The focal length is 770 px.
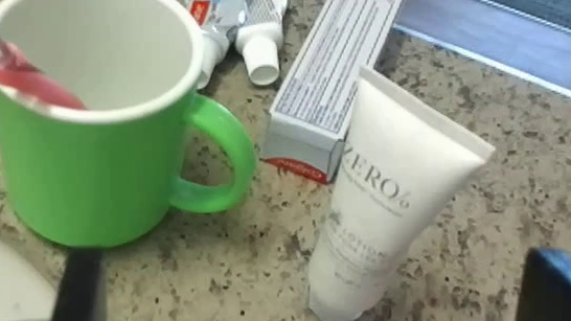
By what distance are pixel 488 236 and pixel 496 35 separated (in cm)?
155.1

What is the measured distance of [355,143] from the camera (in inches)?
9.88

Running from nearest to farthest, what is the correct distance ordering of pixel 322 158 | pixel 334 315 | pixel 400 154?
pixel 400 154, pixel 334 315, pixel 322 158

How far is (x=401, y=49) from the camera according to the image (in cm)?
42.6

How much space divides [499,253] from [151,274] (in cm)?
15.0

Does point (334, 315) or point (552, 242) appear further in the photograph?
point (552, 242)

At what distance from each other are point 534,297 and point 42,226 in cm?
18.7

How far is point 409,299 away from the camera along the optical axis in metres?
0.32

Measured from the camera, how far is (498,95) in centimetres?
41.8

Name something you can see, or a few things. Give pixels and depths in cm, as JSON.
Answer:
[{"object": "green mug", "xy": [103, 163], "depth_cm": 25.4}, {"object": "white tube", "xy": [385, 195], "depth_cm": 24.8}, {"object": "toothpaste box", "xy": [340, 64], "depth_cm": 36.4}]

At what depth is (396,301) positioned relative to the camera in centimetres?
31.8

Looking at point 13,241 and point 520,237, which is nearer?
point 13,241

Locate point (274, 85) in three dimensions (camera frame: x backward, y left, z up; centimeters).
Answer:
(-38.8, 0.6, 3.7)

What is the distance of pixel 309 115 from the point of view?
0.34m

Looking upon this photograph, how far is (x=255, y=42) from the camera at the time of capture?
1.243 ft

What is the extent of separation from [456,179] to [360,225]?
0.04m

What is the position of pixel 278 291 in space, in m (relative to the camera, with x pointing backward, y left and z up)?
(-0.309, 0.003, -0.052)

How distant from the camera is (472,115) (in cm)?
40.4
